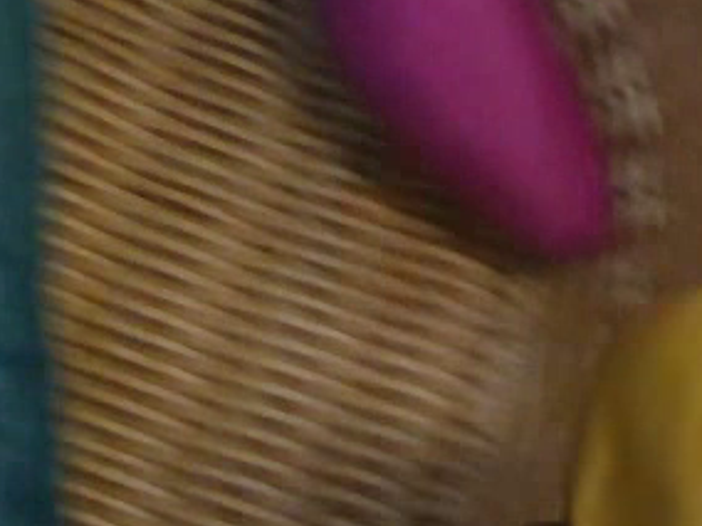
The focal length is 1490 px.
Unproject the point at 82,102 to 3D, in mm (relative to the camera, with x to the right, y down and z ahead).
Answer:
(-58, -35, 339)

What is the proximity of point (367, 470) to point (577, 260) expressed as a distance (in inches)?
2.50

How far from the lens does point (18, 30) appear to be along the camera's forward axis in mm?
289

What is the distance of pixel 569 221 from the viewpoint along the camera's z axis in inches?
12.22

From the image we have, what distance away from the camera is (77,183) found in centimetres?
33.3

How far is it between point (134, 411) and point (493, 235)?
84 mm

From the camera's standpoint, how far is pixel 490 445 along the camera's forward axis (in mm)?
308

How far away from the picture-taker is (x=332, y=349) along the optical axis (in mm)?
317

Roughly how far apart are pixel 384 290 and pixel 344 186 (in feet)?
0.084

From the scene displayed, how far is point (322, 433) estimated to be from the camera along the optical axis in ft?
1.020

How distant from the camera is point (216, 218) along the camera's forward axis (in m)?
0.329

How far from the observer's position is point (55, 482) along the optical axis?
0.939ft

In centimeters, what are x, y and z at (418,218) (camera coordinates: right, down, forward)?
(1.5, -1.0, 32.7)

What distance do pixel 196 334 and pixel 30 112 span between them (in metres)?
0.059

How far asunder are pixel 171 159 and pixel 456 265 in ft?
0.219

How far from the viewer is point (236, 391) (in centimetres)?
31.6

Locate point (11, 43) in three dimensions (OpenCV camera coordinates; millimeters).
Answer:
(-62, -40, 287)

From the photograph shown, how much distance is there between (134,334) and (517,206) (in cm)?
8.5
